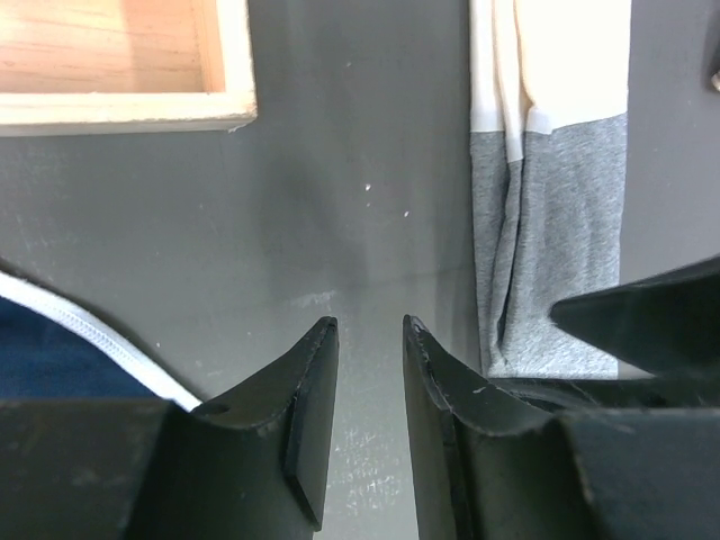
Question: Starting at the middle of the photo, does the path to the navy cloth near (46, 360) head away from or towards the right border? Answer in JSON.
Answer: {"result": "away from"}

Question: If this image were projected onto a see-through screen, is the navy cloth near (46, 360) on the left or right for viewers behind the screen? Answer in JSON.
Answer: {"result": "right"}

